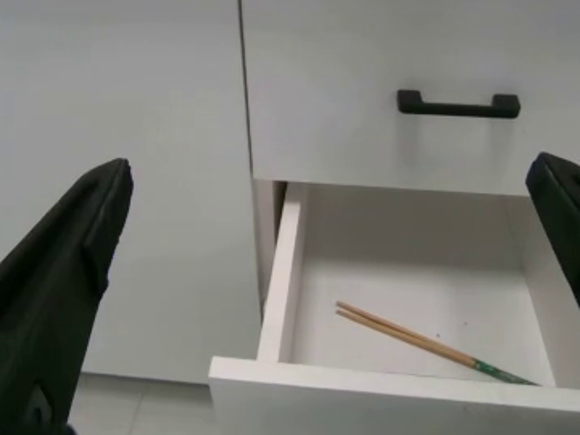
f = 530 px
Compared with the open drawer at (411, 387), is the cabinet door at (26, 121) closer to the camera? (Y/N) N.
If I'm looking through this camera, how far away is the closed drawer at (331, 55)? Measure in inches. 17.5
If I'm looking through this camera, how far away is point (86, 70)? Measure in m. 0.480
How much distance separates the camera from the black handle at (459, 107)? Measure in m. 0.444
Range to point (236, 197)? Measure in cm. 56.4
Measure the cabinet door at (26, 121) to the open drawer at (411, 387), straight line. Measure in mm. 439
